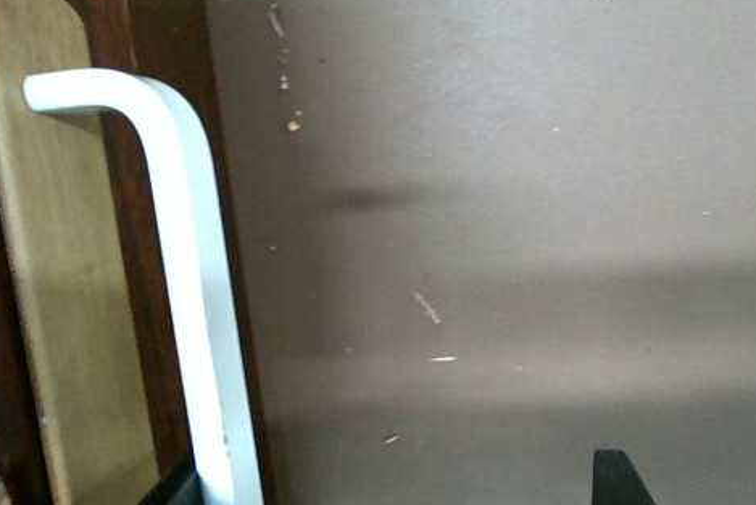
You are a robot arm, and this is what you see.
Q: The white handle, left or right of the fingertips, and how much in centimetres?
A: left 4.7
Q: What depth would a depth sensor at the camera report for the white handle in centimetres?
A: 12.7
